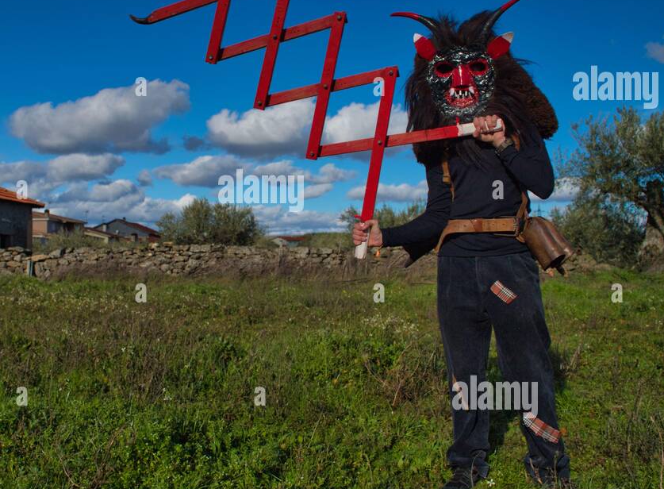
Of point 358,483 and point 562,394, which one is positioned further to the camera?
point 562,394

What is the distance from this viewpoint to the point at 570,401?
5142mm

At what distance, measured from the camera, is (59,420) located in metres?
3.54

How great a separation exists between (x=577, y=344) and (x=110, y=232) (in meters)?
57.3

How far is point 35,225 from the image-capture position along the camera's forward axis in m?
53.3

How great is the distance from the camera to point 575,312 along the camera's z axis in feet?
32.6

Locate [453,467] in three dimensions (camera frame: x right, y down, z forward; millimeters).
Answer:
(752, 1414, 3616)

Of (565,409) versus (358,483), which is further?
(565,409)

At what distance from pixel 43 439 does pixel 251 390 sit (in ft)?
5.99

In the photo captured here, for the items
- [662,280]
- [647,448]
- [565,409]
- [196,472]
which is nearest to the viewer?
[196,472]

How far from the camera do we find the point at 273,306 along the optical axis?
9490mm

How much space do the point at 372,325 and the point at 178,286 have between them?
6.67 metres

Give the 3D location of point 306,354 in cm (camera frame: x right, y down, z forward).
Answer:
(-28, 114, 564)

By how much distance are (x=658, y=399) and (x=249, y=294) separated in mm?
7415

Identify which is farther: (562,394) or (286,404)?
(562,394)

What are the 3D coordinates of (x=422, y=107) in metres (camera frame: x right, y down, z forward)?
(0.54, -0.84, 3.37)

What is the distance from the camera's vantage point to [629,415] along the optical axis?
449 centimetres

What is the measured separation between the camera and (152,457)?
125 inches

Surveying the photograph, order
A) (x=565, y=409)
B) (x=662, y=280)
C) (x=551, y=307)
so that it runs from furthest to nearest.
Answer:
(x=662, y=280) > (x=551, y=307) > (x=565, y=409)

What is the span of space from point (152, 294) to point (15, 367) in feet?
19.5

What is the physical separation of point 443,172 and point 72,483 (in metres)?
2.87

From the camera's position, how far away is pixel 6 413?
11.6 ft

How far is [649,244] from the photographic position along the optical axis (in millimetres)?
22928
